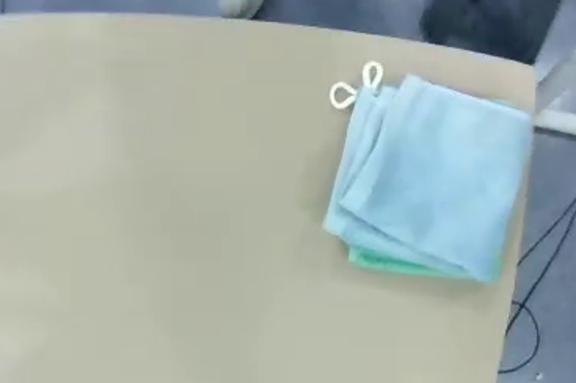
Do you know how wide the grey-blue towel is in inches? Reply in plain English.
About 7.4 in, judging by the image.
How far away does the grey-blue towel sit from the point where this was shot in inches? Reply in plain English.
The depth is 22.0 in.
